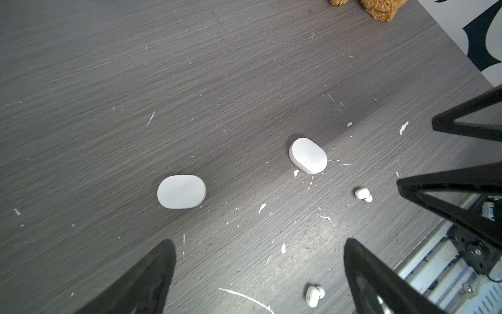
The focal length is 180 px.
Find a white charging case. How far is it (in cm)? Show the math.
Pixel: (182, 190)
Endpoints: (157, 192), (206, 192)
Size in pixels = 206 − 157 = 49 px
Actual size ≈ 6.1 cm
Distance from the camera = focal length × actual size / size in pixels = 180 × 6.1 / 49 = 22.4 cm
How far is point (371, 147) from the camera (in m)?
0.32
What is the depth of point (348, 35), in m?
0.38
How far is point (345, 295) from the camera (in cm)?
24.8
